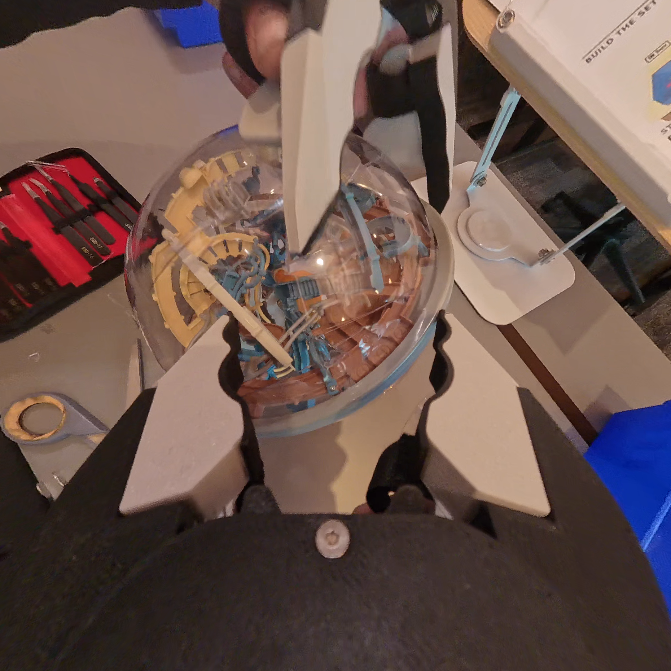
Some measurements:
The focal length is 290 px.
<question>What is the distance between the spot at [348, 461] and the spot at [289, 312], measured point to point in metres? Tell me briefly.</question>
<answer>0.188 m</answer>
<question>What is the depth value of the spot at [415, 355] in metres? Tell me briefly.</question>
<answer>Roughly 0.150 m.</answer>
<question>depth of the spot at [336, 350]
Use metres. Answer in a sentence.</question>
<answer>It's about 0.141 m away.</answer>
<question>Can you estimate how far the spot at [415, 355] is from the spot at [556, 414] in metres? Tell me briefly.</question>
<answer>Straight line: 0.273 m.</answer>
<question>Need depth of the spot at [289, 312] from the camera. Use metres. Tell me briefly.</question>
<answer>0.141 m.</answer>
